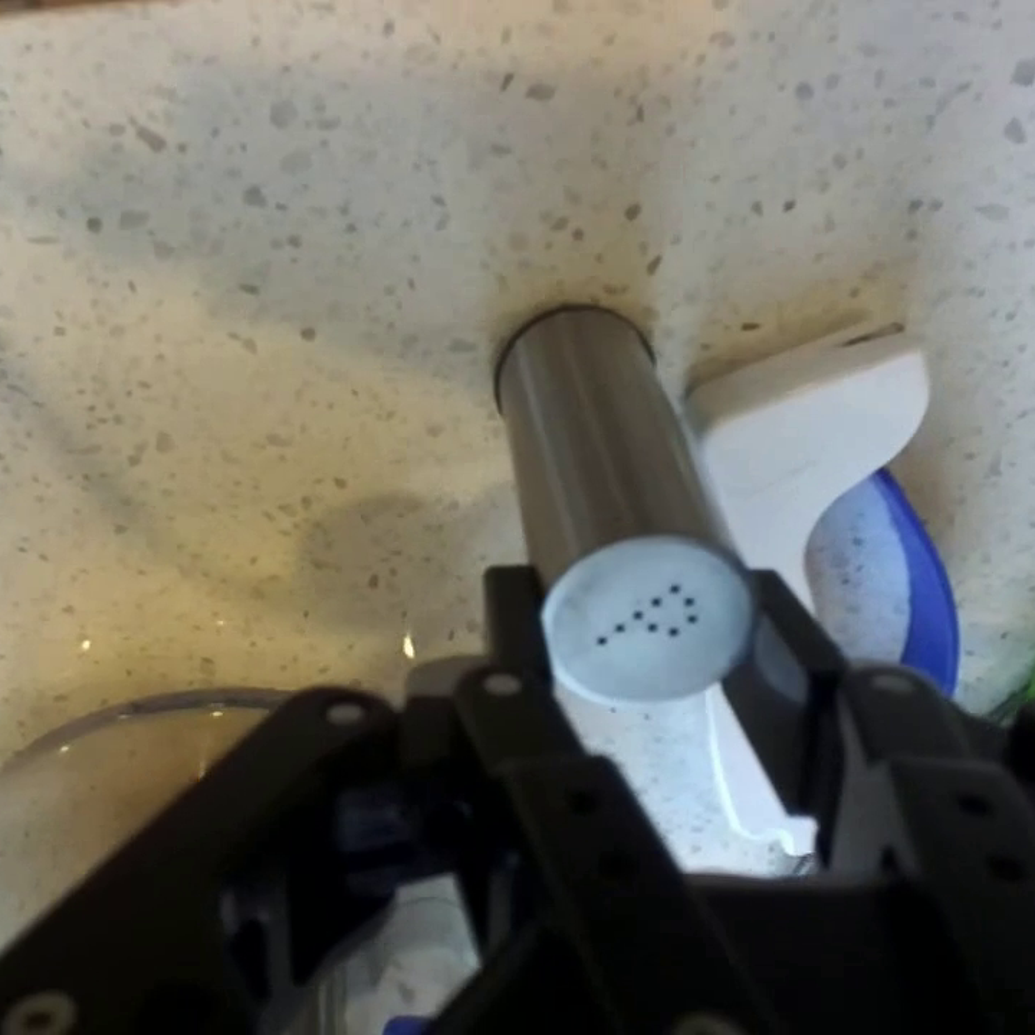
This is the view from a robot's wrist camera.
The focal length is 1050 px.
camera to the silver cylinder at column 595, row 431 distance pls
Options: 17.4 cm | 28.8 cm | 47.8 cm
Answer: 17.4 cm
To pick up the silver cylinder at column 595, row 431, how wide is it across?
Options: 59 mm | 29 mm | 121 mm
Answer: 29 mm
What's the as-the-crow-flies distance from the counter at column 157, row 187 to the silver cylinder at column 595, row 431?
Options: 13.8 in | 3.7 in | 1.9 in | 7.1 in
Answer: 3.7 in
